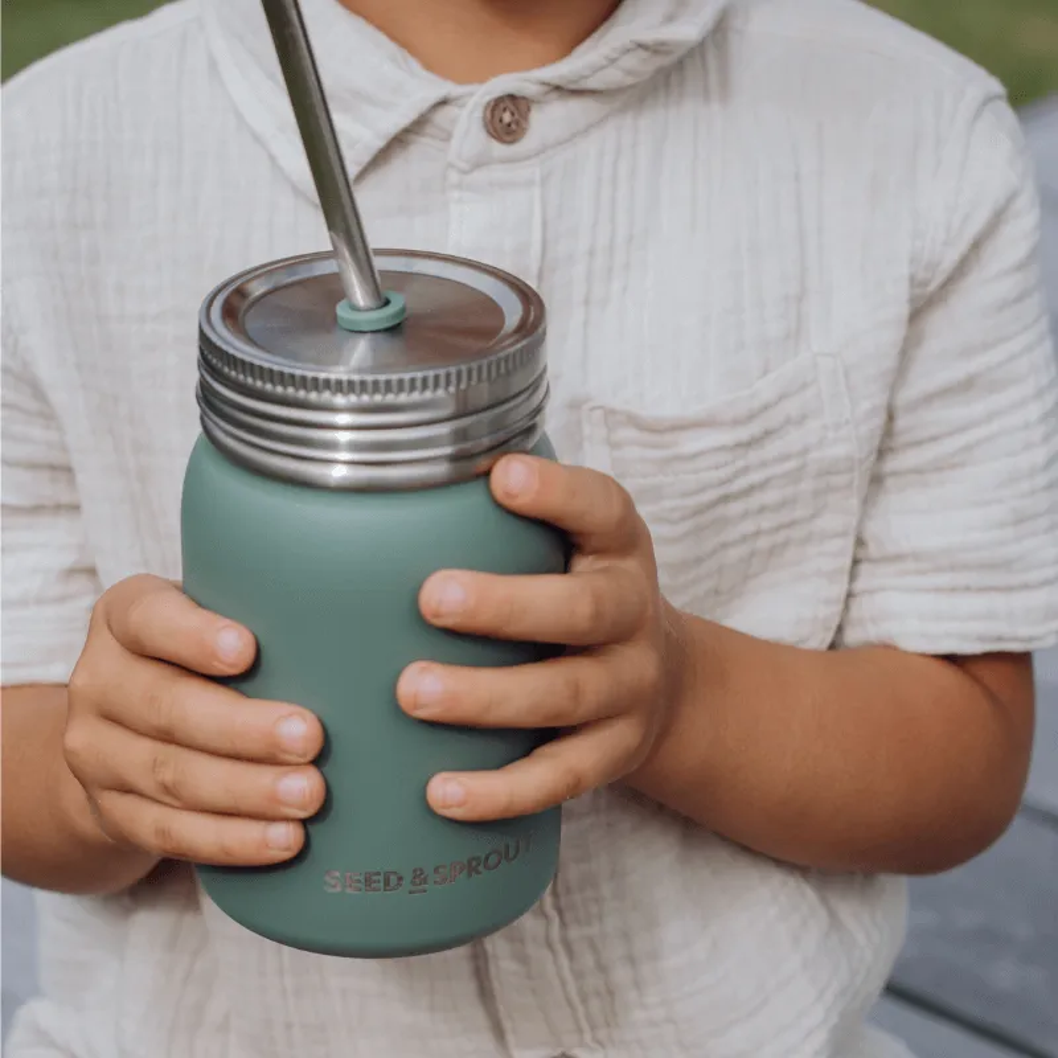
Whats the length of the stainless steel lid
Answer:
0.073 m.
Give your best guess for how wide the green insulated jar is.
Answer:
0.081 m.
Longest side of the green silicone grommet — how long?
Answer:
0.015 m.
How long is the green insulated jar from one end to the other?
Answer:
0.151 m.
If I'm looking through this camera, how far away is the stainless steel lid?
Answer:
0.544 m.
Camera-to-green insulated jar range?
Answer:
0.554 m.
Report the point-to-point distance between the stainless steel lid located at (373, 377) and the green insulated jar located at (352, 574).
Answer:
0.042 m.
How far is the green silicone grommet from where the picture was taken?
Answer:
0.568 m.
